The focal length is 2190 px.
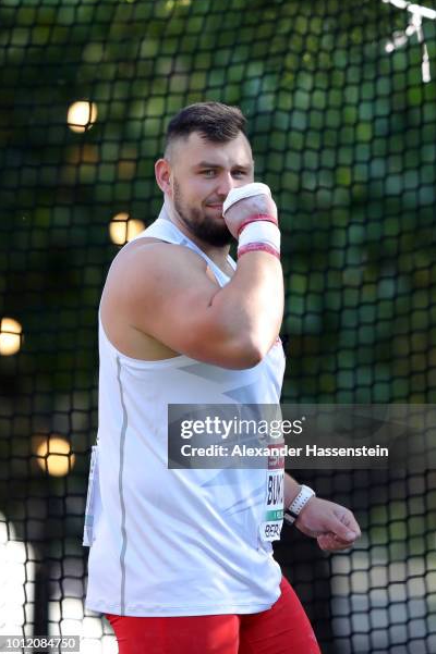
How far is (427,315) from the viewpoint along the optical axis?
9164 millimetres

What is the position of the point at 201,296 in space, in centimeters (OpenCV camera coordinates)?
(-3, -5, 368)

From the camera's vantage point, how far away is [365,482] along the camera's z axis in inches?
349

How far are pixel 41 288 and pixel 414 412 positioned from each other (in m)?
1.67

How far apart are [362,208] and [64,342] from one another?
1391 mm

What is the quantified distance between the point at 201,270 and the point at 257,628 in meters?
0.74

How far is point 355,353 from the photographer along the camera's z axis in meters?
9.32

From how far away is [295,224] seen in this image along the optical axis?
30.5 ft

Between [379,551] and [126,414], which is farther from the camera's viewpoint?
[379,551]

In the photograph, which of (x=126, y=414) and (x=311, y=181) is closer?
(x=126, y=414)

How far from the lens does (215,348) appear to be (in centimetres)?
363

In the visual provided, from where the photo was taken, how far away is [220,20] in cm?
925

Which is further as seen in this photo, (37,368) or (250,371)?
(37,368)

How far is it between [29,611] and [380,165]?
2.38 m

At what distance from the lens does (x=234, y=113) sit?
14.5 feet

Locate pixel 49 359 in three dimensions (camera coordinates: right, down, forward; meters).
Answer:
(-0.71, 0.14, 9.25)

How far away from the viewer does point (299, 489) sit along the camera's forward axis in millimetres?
4707

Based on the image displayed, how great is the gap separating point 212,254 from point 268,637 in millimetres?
756

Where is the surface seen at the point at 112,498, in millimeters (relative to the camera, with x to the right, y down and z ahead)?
(-190, 311, 3953)

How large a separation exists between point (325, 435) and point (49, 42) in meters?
2.24

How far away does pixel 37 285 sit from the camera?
931cm
